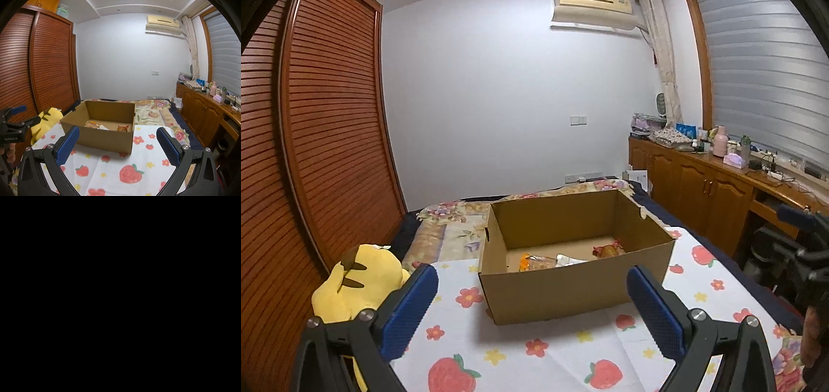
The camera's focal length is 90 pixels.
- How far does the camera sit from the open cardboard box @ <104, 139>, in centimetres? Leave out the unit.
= 30.9
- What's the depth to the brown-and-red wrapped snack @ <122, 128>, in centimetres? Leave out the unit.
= 43.2
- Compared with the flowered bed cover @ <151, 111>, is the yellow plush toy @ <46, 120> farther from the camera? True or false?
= false
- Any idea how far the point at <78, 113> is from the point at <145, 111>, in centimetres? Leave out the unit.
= 93.7
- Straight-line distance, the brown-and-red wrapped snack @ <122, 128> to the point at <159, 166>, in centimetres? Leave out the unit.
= 24.8
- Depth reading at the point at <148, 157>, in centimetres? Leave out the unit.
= 29.0
